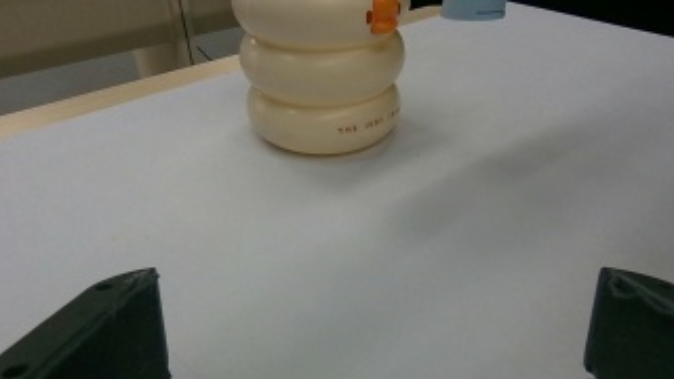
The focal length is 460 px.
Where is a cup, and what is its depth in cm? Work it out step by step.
Position in the image: (325, 85)
Edge pixels: (247, 77), (397, 77)
Size in pixels = 397 - 247 = 150 px
Actual size ≈ 9.0 cm
Distance = focal length × actual size / size in pixels = 460 × 9.0 / 150 = 27.6 cm
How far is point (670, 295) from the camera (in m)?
0.076
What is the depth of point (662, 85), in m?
0.377
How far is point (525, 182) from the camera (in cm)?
27.7
